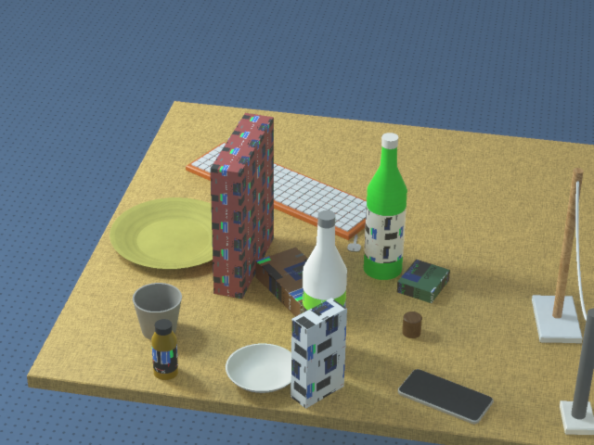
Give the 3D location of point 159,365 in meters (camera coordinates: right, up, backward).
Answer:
(-0.242, -0.251, -2.450)

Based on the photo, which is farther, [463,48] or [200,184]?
[463,48]

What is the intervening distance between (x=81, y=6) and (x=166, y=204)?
2.762m

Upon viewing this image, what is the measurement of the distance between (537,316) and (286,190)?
634mm

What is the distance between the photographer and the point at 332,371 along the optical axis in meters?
2.413

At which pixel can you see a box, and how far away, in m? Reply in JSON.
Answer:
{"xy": [242, 204], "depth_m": 2.551}

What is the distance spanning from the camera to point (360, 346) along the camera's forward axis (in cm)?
255.1

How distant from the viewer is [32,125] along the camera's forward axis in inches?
185.61

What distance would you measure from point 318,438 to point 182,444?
337 millimetres

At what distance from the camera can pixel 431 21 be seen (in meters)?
5.406

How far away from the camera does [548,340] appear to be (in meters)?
2.561

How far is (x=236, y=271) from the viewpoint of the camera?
8.627 ft

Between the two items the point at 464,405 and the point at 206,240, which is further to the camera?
the point at 206,240

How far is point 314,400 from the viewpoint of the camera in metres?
2.413

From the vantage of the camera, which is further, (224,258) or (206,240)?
(206,240)

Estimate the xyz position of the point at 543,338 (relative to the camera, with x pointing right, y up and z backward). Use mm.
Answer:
(451, -213, -2558)

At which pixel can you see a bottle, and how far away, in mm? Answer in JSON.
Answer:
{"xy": [164, 350], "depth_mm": 2429}

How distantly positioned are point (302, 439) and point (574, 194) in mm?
1265

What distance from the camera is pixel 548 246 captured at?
2821 mm
